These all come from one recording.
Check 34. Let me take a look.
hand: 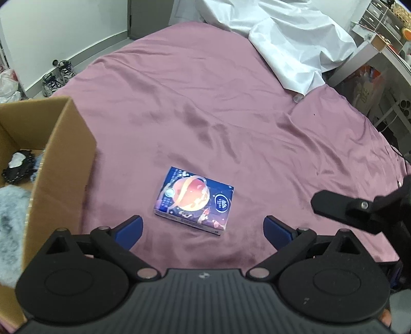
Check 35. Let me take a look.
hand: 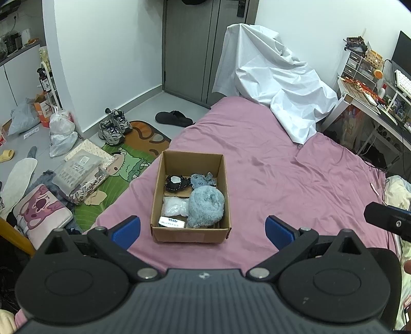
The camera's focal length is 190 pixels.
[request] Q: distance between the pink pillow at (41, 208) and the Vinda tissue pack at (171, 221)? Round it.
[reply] 84 cm
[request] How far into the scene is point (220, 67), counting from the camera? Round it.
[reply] 86 cm
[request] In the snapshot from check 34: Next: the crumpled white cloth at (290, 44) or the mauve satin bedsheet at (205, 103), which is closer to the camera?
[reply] The mauve satin bedsheet
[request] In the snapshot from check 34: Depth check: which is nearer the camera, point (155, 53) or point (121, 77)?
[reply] Point (121, 77)
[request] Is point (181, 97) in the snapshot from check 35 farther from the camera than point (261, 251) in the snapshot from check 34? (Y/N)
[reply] Y
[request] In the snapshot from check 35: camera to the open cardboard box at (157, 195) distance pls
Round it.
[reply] 38 cm
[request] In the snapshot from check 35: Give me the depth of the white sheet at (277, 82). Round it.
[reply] 81 cm
